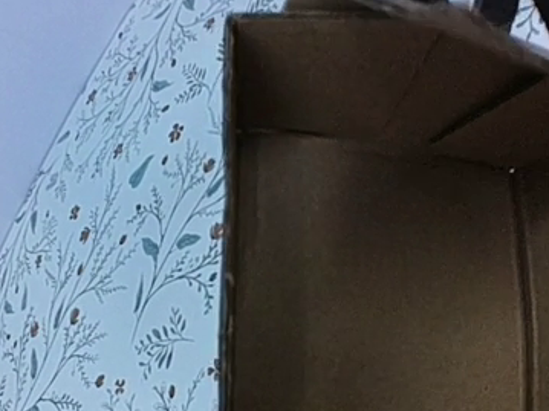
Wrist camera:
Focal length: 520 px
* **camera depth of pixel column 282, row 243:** 0.130 m
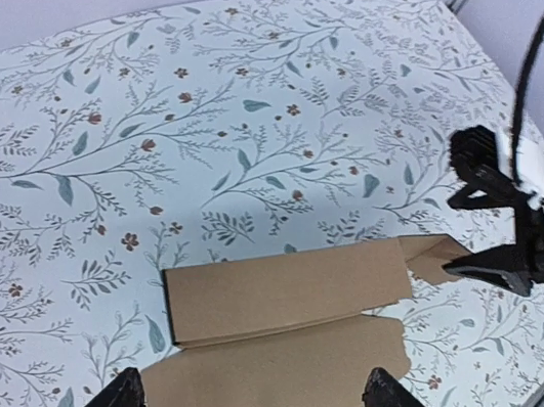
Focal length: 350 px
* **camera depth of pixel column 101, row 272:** 0.290 m
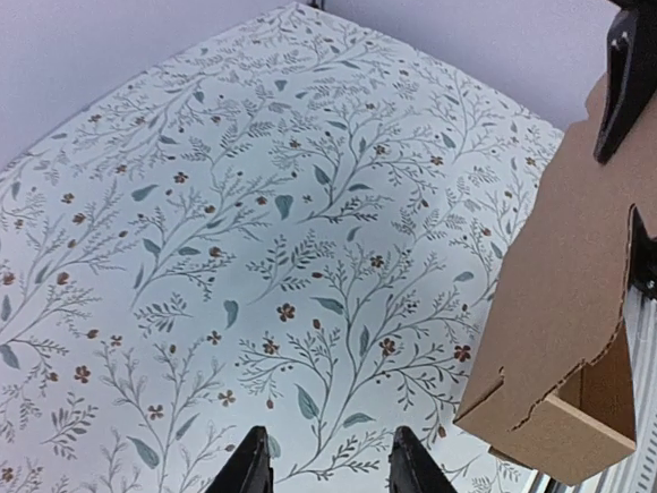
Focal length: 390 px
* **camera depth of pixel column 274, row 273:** 0.363 m
